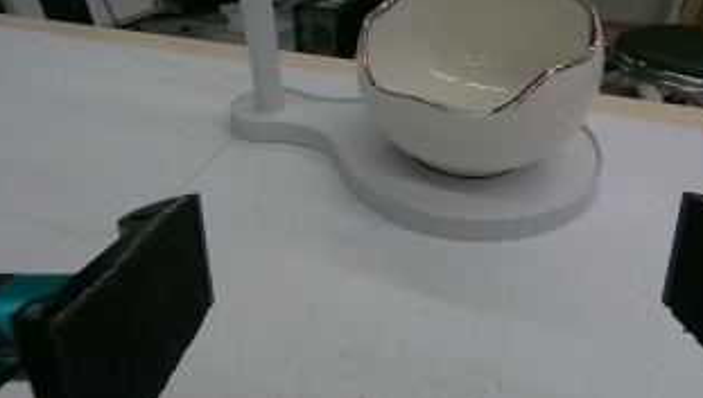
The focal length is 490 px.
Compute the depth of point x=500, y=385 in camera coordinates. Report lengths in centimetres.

approx. 19.1 centimetres

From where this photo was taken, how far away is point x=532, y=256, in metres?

approx. 0.246 metres

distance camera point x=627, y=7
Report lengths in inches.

approx. 80.0 inches

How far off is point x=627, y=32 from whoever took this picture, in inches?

approx. 41.0 inches

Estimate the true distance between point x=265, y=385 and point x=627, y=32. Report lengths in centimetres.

approx. 115.1 centimetres

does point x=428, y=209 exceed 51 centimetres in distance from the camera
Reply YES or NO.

NO

